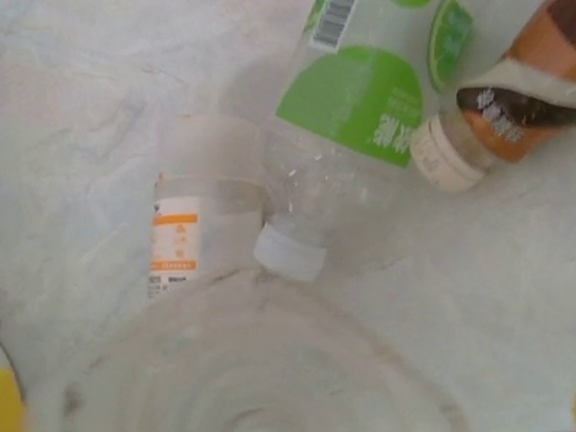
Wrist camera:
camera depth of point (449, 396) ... 24 centimetres
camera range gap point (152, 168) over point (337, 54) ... 16 centimetres
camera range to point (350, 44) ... 22 centimetres
